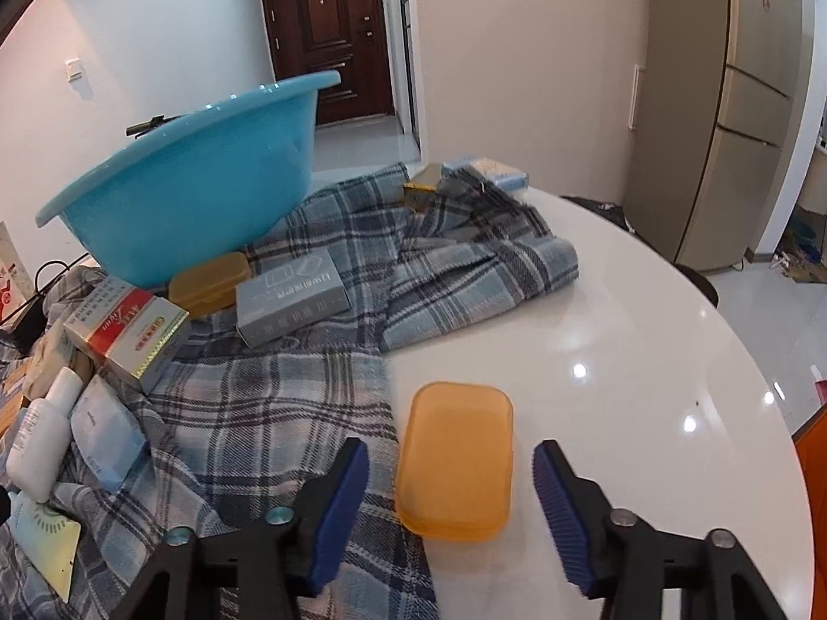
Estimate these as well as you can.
estimated width of the orange soap case located at (457,460) ... 3.9 cm.
camera depth of the orange soap case located at (457,460) ... 11.9 cm.
3D dist the round white table located at (655,372) to the orange soap case located at (457,460) ... 11.4 cm.
the grey box located at (293,298) depth value ... 17.7 cm.
